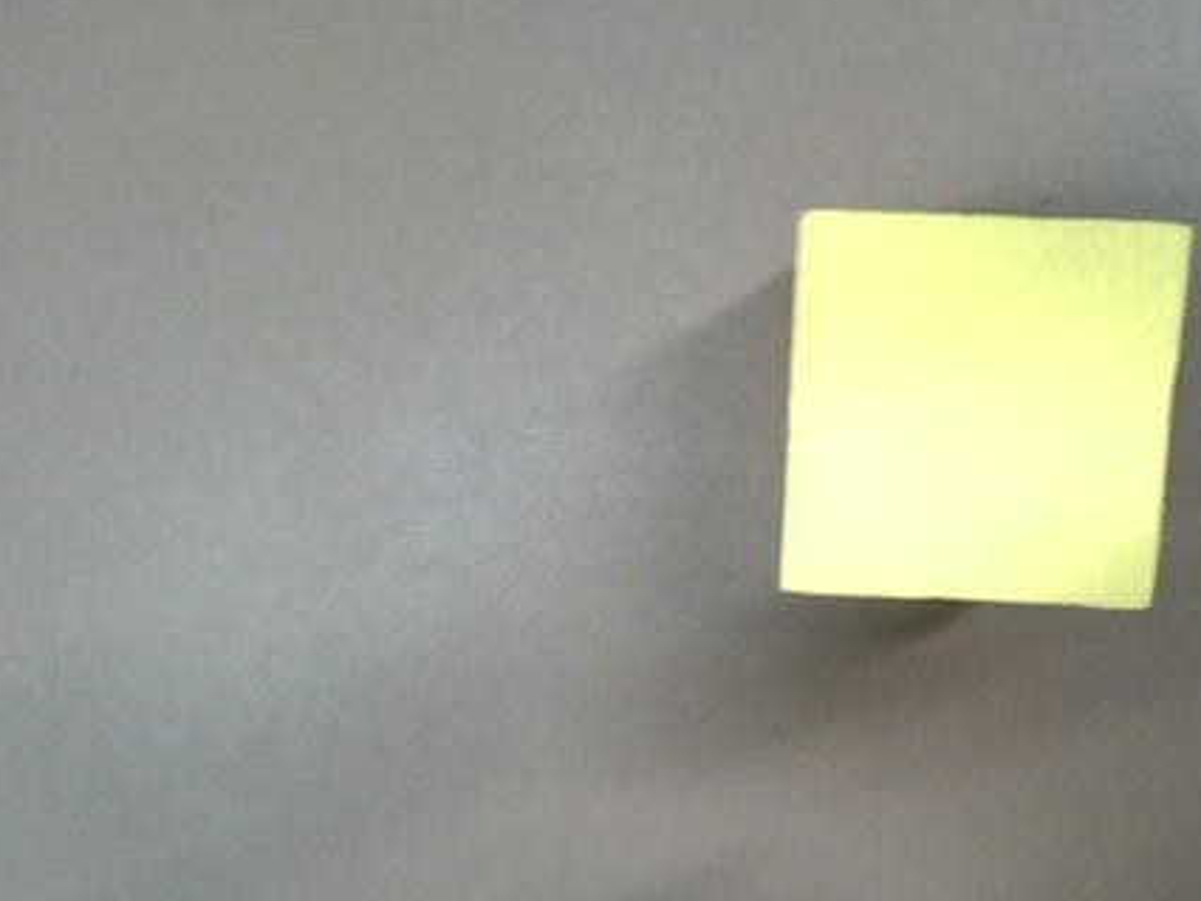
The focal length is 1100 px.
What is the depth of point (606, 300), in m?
0.24
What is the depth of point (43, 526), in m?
0.25
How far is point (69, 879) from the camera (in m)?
0.27
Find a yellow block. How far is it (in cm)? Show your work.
Location: (981, 360)
Opposite edges: (976, 596), (996, 218)
Apparent size = √((996 - 976)² + (596 - 218)²) = 379 px
Actual size ≈ 5.9 cm
Depth = focal length · actual size / apparent size = 1100 · 5.9 / 379 = 17.1 cm
